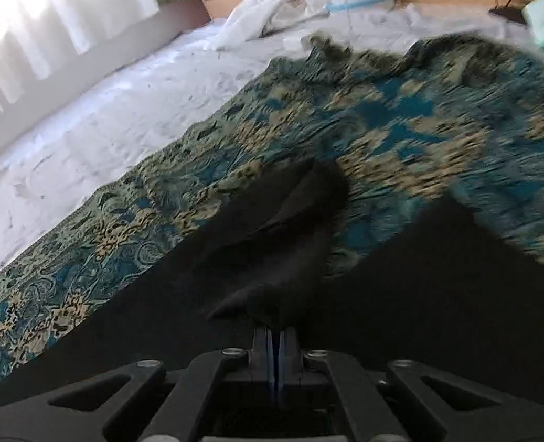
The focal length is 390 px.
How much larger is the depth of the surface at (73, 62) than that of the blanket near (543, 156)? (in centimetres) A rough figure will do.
Roughly 108 cm farther from the camera.
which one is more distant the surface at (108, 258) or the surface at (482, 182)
The surface at (108, 258) is more distant.
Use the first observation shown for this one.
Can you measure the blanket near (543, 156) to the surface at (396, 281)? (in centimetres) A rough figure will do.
approx 15 cm
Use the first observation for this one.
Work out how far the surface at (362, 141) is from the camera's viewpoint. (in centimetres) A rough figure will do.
Estimated at 33 cm.
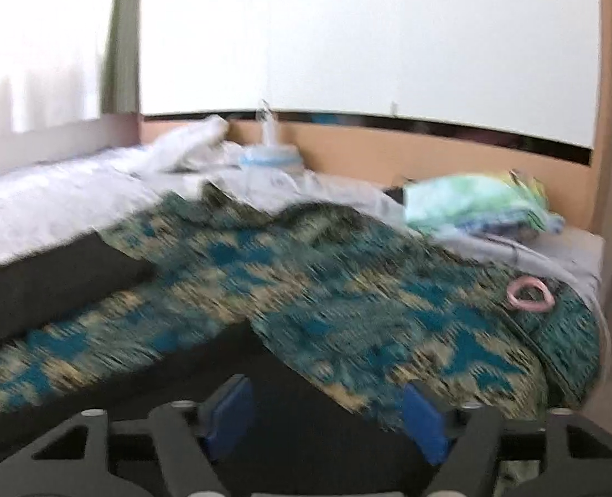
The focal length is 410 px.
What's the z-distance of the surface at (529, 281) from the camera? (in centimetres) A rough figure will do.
That's 36 cm.
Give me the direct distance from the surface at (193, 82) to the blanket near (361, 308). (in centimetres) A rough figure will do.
I get 112 cm.
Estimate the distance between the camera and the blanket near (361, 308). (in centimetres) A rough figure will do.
33 cm from the camera.
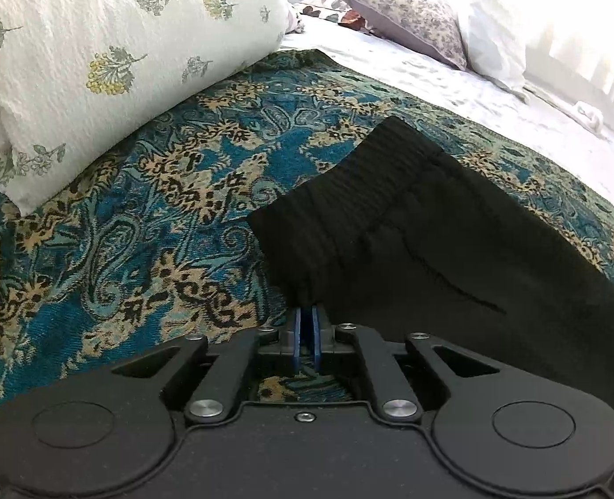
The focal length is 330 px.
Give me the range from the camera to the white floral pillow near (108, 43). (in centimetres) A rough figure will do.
Close to 18 cm.
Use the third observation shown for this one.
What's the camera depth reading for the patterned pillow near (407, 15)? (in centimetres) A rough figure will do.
It's 67 cm away.
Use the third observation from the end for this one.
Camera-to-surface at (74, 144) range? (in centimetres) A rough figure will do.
The camera is 77 cm from the surface at (74, 144).
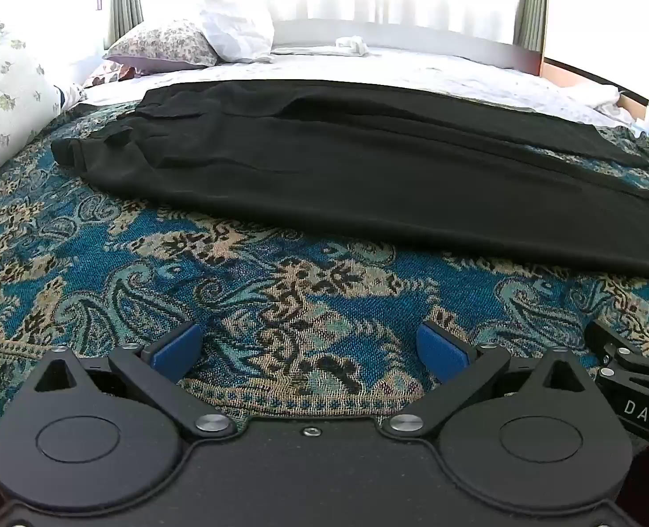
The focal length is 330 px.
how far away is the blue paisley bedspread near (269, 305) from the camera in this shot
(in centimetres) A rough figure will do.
I'd say 15 cm.
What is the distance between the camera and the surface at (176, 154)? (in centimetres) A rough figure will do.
The camera is 25 cm from the surface at (176, 154).
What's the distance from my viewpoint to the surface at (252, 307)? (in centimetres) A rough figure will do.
Maybe 15 cm.
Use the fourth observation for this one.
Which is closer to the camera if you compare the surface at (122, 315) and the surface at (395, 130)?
The surface at (122, 315) is nearer.
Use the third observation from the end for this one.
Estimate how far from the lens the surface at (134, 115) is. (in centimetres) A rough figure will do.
Depth: 156 cm.
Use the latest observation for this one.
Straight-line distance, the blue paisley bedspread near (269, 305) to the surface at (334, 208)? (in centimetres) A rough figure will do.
Straight line: 8 cm.
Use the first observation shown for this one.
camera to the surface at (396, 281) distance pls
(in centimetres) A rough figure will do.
The surface at (396, 281) sits about 21 cm away.
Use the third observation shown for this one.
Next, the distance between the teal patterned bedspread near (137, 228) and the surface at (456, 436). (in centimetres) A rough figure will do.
20 cm or so.
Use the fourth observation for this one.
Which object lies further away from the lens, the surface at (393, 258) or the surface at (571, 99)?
The surface at (571, 99) is the more distant one.
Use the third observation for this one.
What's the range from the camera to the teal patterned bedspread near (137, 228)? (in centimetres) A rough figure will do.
It's roughly 19 cm from the lens.
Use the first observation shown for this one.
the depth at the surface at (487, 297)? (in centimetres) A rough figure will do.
About 18 cm.
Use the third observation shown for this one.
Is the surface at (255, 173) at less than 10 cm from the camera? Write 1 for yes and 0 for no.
0
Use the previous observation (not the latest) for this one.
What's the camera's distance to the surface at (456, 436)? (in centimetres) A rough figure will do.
I'd estimate 5 cm.
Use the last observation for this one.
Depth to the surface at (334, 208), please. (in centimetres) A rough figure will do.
Close to 21 cm.
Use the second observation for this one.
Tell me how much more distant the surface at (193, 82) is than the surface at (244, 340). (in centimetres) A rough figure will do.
My estimate is 90 cm.
